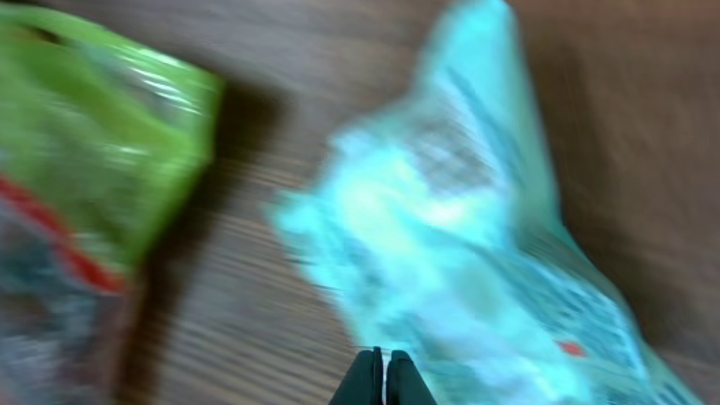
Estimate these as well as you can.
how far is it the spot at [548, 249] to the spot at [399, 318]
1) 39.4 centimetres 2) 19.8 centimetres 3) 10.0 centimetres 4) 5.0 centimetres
4

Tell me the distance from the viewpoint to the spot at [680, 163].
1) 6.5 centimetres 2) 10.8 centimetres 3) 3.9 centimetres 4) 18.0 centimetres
2

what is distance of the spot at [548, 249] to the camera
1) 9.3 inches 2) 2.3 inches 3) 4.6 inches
3

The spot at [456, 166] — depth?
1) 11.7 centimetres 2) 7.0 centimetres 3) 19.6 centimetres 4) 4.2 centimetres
1

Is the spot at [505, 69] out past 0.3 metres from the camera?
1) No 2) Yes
1

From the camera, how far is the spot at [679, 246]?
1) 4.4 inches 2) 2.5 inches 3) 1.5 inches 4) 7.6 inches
1

